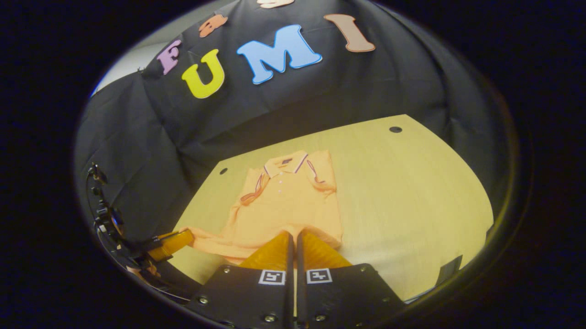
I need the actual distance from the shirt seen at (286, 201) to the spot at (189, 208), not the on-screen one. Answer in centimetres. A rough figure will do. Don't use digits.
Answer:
Fifty centimetres.
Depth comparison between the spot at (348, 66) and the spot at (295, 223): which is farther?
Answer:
The spot at (348, 66).
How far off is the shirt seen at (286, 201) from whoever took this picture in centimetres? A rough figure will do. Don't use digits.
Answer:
Thirty-eight centimetres.
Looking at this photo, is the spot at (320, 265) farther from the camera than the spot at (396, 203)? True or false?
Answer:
False.
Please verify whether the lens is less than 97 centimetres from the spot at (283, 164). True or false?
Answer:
True.
